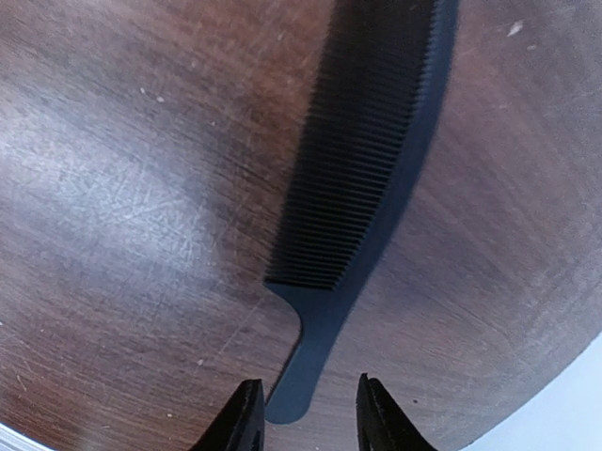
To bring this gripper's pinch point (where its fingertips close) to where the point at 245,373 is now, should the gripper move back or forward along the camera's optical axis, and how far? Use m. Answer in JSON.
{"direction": "forward", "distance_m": 0.029}

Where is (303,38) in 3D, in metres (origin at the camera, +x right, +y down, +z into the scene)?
(-0.001, -0.044, 0.067)

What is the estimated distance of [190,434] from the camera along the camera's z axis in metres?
0.147

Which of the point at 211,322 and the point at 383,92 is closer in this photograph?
the point at 383,92

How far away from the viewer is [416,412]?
0.535 feet

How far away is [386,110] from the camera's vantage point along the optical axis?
78 mm

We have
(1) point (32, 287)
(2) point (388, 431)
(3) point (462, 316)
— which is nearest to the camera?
(2) point (388, 431)

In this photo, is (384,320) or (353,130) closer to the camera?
(353,130)

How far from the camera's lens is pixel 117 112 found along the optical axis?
69 mm

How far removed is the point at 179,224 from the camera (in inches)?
3.39

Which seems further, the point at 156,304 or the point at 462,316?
the point at 462,316

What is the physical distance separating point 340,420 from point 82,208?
16.0 cm

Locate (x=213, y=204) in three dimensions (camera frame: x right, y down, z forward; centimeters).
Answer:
(-2.5, -0.5, 8.5)

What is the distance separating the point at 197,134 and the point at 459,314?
12.0 cm

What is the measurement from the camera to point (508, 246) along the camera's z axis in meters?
0.107

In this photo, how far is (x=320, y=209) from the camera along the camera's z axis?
0.089 meters

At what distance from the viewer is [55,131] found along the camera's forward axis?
0.221 feet

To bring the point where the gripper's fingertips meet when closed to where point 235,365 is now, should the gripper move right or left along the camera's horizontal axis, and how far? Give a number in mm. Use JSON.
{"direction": "left", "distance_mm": 30}

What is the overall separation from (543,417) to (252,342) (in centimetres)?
29.1

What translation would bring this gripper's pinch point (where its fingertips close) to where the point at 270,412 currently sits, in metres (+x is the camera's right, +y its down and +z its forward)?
(-0.019, 0.039, 0.047)

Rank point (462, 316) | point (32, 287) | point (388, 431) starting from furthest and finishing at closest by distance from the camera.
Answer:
point (462, 316)
point (32, 287)
point (388, 431)

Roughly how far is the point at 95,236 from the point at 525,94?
142mm

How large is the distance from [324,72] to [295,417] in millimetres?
156

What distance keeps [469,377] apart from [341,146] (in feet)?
0.509

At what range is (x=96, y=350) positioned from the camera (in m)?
0.108

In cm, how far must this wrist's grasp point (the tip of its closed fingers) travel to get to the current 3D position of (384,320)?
4.1

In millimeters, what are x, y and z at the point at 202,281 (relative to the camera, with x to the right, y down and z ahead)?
(-33, 18, 96)
